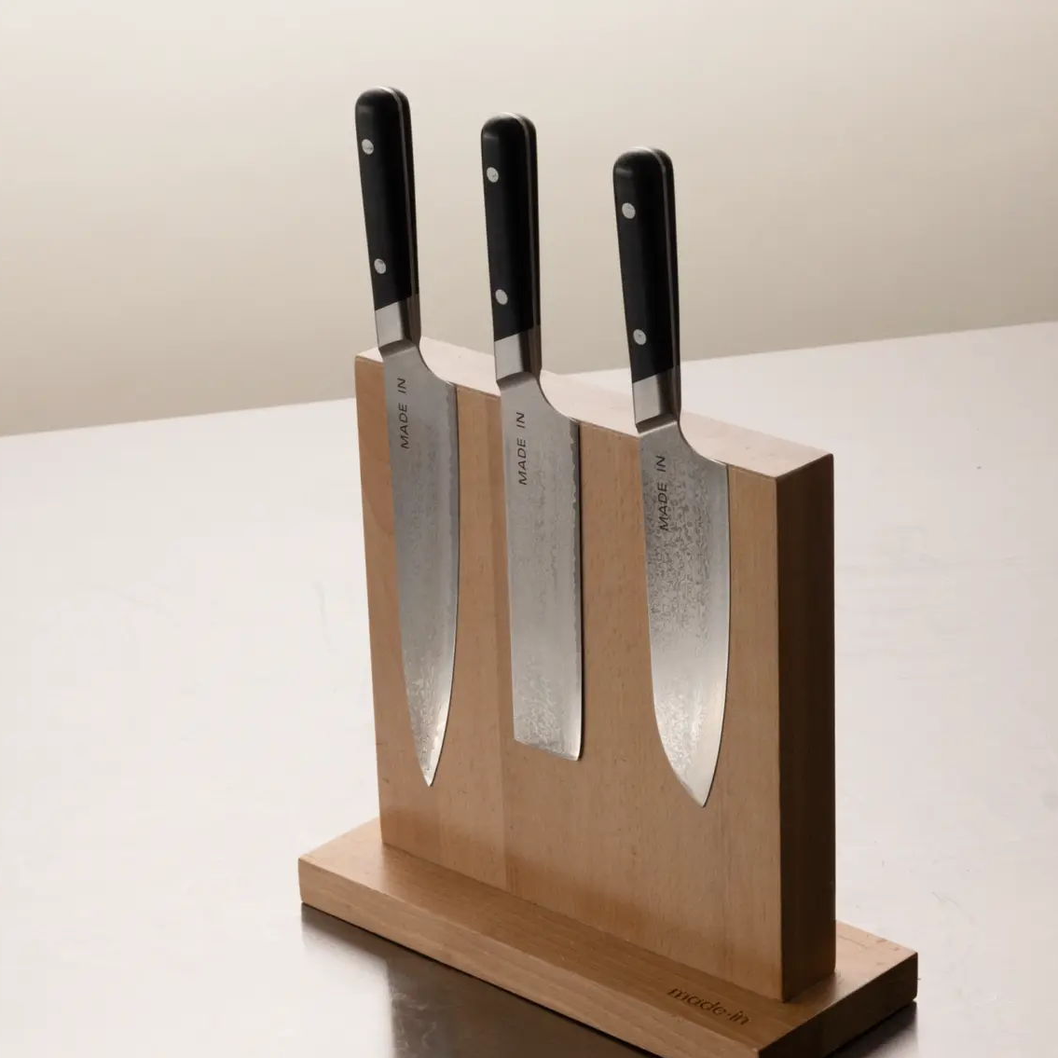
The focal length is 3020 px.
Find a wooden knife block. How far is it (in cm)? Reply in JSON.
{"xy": [622, 810], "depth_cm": 145.9}
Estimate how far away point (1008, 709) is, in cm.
175.5
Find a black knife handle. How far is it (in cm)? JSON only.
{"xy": [648, 259], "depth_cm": 132.7}
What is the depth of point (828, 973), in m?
1.446
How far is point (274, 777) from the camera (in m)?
1.713
